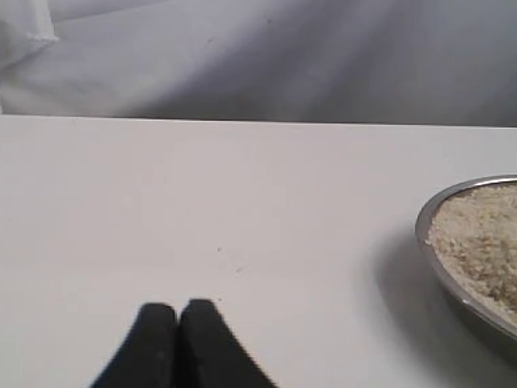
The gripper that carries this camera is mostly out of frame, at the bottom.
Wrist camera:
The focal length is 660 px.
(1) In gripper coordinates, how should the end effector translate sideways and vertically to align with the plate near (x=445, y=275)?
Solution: Move 152 millimeters to the right and 101 millimeters down.
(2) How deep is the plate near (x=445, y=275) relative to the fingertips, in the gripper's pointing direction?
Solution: Approx. 235 millimeters.
